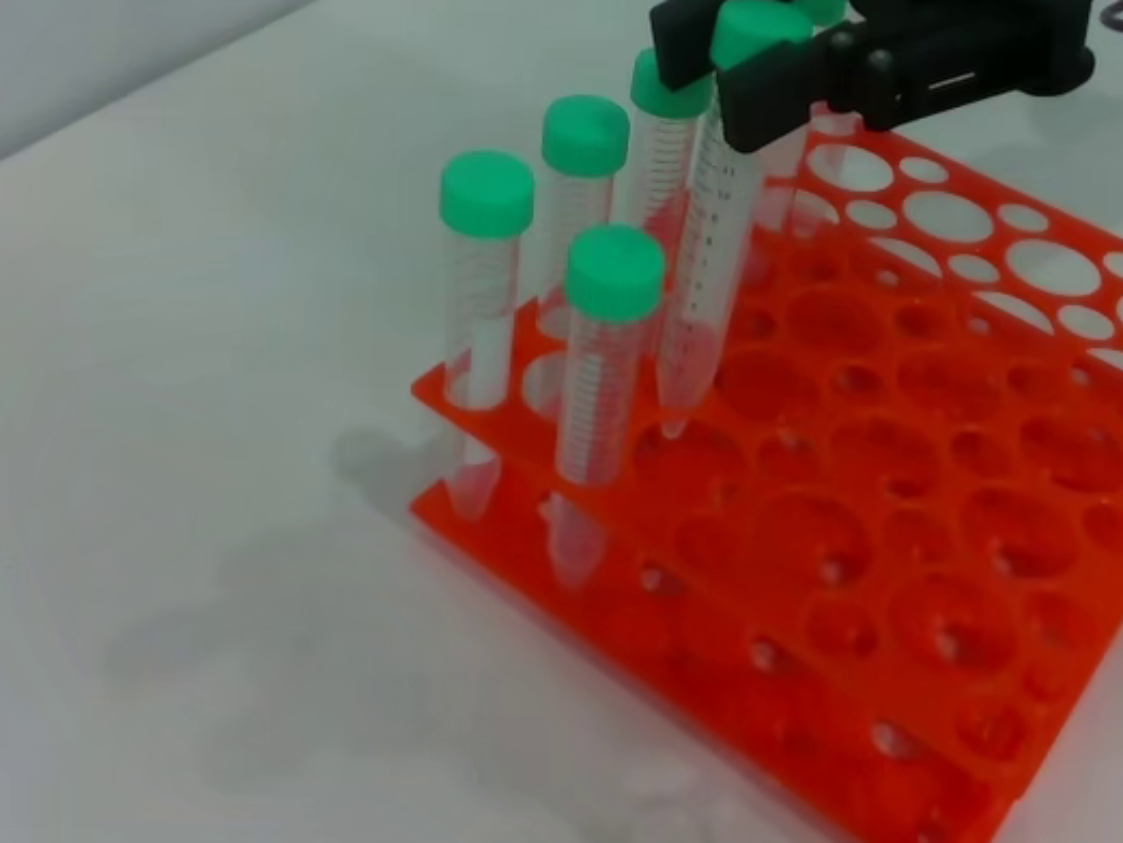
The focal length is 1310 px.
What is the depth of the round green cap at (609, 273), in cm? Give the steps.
Real span ≈ 2.0 cm
Endpoints: (566, 273), (663, 273)
Apparent span = 663 - 566 = 97 px
Depth = focal length · real span / apparent span = 1310 · 2.0 / 97 = 27.0 cm
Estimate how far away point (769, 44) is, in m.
0.28
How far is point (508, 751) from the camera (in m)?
0.31
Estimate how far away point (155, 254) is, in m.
0.43
